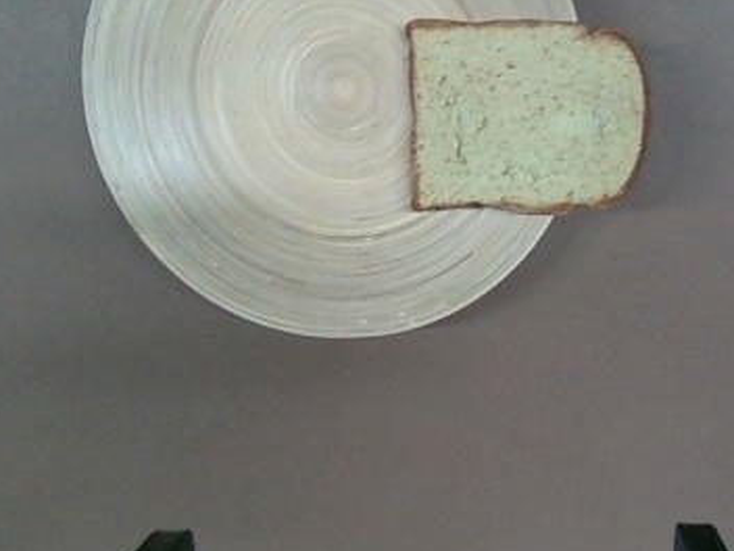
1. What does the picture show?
A slice of bread rests on the right side of a round, pale plate on a plain grey-brown surface, with two dark gripper tips at the bottom edge.
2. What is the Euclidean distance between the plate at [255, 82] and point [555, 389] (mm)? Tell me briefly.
282mm or so.
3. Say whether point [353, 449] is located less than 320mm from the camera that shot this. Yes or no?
No.
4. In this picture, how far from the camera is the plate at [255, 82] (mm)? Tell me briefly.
The camera is 521mm from the plate at [255, 82].
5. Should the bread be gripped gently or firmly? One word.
Gently
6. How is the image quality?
The image is slightly soft and grainy, with dim but even lighting.
